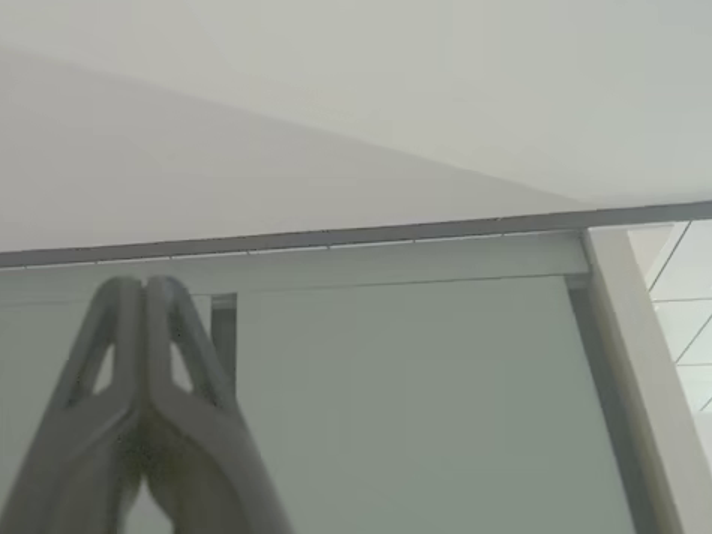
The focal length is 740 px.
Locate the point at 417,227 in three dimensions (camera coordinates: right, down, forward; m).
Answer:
(0.066, -0.046, 0.886)

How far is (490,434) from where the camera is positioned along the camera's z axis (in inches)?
31.33

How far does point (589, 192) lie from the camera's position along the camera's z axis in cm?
85.1

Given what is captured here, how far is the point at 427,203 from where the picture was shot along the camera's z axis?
2.790 ft

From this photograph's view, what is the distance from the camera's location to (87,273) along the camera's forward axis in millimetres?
908

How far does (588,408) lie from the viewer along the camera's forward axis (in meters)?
0.809

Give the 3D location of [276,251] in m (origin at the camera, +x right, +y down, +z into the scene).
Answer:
(-0.097, -0.020, 0.915)

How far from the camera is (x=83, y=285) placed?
0.896 metres

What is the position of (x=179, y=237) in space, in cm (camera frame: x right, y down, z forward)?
(-21.2, -3.6, 87.9)

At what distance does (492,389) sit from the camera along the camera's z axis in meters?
0.824

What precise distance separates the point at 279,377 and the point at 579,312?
1.078 feet

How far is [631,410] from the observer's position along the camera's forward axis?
31.98 inches

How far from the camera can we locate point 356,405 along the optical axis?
2.677 feet
